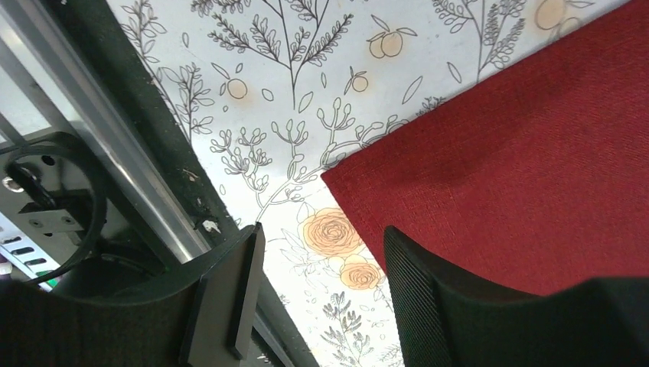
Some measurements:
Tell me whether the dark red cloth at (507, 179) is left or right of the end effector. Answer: Right
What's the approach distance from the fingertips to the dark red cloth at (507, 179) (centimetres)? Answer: 2.9 centimetres
